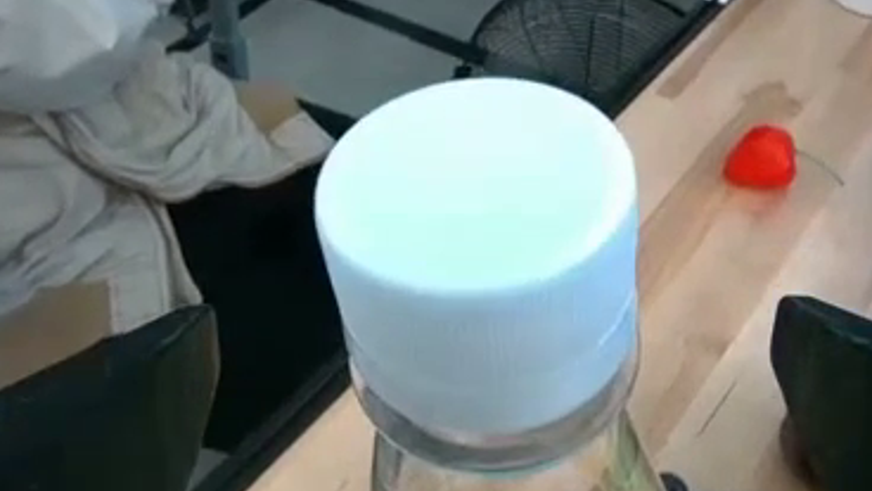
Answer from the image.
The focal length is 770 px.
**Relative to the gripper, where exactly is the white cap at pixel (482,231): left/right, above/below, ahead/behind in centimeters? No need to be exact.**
1 cm to the left, 3 cm up and 3 cm back.

